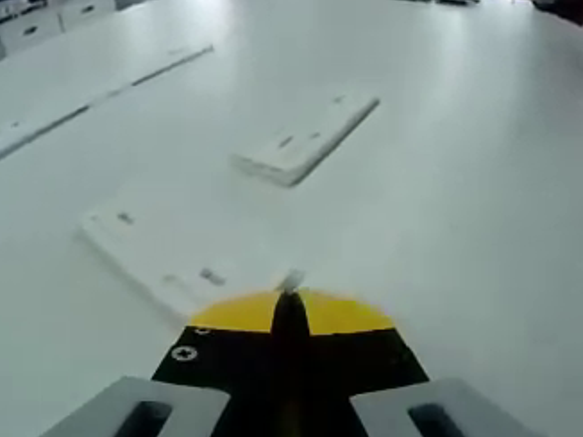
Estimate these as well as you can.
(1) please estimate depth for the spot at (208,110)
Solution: around 0.270 m
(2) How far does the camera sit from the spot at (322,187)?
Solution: around 0.185 m
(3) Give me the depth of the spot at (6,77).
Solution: around 0.470 m
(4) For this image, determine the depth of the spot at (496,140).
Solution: around 0.196 m
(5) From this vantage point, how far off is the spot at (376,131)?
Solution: around 0.220 m
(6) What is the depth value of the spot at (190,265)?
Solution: around 0.153 m
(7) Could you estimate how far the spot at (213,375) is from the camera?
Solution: around 0.074 m
